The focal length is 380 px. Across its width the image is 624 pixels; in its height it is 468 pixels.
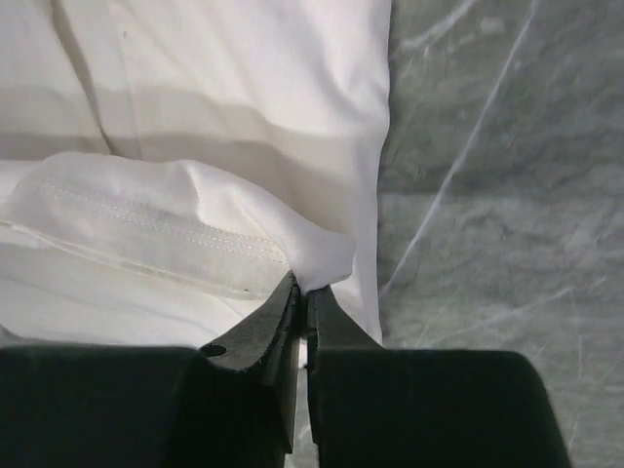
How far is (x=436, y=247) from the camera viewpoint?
0.647ft

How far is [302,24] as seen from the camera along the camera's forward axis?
0.144 m

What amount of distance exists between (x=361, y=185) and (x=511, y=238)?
8.0cm

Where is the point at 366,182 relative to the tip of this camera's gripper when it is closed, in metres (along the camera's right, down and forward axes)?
(0.026, -0.041, 0.025)

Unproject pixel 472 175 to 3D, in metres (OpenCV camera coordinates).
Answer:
(0.070, -0.026, 0.175)

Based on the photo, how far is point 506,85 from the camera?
0.155 metres

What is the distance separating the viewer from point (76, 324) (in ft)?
0.813

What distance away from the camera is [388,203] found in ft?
0.622

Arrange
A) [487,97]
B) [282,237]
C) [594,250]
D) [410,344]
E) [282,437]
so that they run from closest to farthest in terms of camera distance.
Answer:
[282,437] → [282,237] → [487,97] → [594,250] → [410,344]

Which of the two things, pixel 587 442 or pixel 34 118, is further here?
pixel 587 442

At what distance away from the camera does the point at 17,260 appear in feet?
0.722

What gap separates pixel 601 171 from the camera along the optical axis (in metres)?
0.165

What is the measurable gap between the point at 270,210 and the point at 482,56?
0.104 metres

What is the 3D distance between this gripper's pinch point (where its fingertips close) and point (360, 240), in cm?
4.6

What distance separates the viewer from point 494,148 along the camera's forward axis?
0.168m

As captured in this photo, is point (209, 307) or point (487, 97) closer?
point (487, 97)

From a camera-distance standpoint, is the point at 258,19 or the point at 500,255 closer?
the point at 258,19

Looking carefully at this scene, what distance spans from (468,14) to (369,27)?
3.9 cm

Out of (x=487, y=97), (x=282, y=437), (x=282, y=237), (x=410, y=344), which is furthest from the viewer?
(x=410, y=344)

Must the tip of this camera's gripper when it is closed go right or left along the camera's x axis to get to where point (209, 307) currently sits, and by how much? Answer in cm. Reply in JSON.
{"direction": "left", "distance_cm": 5.5}

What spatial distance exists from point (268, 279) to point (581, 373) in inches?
7.82

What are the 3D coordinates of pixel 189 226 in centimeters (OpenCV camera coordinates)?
(-4.9, -0.2, 14.5)

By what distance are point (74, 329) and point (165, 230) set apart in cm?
16.2

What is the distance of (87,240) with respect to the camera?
143mm

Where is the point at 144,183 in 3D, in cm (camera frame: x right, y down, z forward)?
(-6.5, -1.8, 14.2)

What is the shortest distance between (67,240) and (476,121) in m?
0.171

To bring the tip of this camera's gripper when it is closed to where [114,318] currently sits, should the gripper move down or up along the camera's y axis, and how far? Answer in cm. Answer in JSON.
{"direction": "down", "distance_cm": 3.5}
